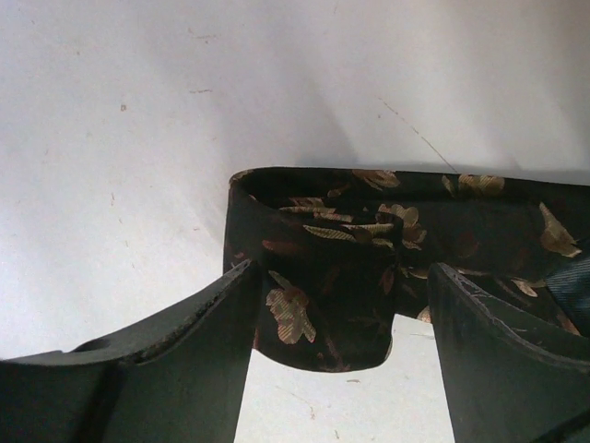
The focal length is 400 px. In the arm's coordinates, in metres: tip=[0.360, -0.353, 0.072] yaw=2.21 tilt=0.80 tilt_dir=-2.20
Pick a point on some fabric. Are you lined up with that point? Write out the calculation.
Fabric: pixel (346, 231)
Where the gripper would land if it went straight down: (341, 269)
Error right in the image ≈ 0.004 m
Error up in the image ≈ 0.016 m
Image right, in the arm's axes = (cos(yaw), sin(yaw)) = (cos(2.21), sin(2.21)) = (-0.597, 0.803)
Image up, in the arm's axes = (-sin(yaw), cos(yaw)) = (-0.803, -0.597)
Move = error right * image right + error up * image up = 0.004 * (-0.597, 0.803) + 0.016 * (-0.803, -0.597) = (-0.015, -0.006) m
Goal = tip + move = (0.360, -0.353) + (-0.015, -0.006) = (0.345, -0.359) m
Length of the move = sqrt((-0.015)^2 + (-0.006)^2) = 0.016 m
Lined up (within 0.02 m)? 0.016 < 0.02, so yes
